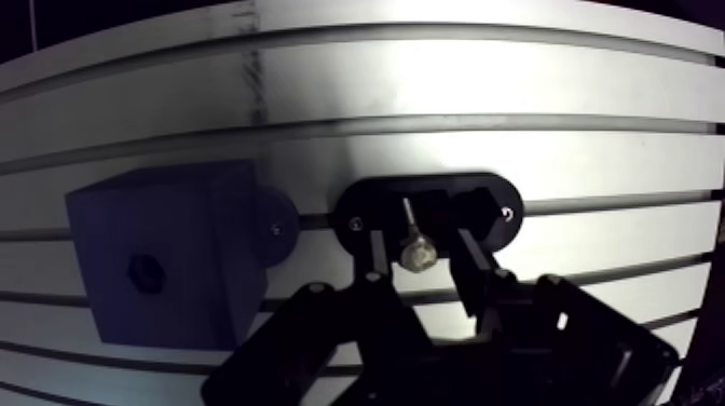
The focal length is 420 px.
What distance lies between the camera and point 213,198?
15.3 cm

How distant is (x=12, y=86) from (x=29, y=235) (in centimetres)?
10.8

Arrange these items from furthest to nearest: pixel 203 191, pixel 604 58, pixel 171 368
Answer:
pixel 171 368, pixel 604 58, pixel 203 191

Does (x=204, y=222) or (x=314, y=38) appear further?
(x=314, y=38)

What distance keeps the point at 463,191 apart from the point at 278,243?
0.101 meters

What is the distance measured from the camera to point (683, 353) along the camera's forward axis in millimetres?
252

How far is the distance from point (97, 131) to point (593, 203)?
30.9cm

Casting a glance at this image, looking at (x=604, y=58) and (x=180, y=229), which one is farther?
(x=604, y=58)

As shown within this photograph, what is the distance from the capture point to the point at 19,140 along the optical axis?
21.4 cm

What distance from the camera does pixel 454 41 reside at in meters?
0.201

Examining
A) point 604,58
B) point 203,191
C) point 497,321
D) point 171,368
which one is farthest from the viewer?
point 171,368

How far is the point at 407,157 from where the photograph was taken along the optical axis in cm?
21.7

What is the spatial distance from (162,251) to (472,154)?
0.161 meters

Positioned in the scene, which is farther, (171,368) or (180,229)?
(171,368)

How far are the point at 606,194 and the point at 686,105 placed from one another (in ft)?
0.309

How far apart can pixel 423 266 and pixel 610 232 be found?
0.474 ft

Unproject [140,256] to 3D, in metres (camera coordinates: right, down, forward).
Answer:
(-0.086, 0.021, 0.157)

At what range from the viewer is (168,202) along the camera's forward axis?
0.152 metres

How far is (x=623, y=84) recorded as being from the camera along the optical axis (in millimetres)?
203

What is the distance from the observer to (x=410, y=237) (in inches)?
7.14

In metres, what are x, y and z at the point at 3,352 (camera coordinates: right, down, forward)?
(-0.307, 0.130, 0.258)

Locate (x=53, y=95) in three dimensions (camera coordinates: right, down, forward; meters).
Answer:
(-0.186, -0.071, 0.207)

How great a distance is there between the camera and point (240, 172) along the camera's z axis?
0.192 metres
